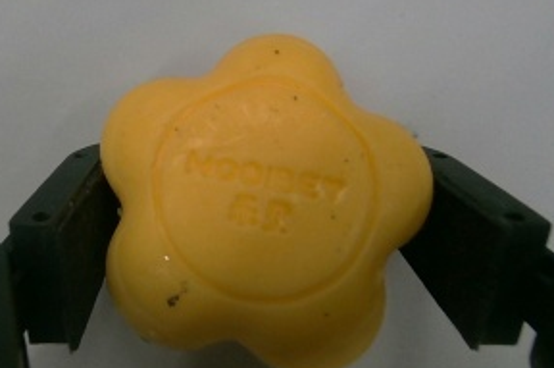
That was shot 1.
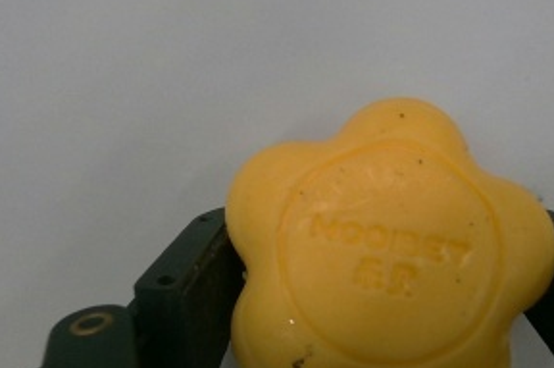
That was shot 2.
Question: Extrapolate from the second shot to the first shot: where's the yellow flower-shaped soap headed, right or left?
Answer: Left

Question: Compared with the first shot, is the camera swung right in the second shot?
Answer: No

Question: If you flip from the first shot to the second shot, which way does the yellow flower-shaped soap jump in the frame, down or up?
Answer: Down

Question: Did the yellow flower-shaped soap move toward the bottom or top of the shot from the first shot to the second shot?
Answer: Bottom

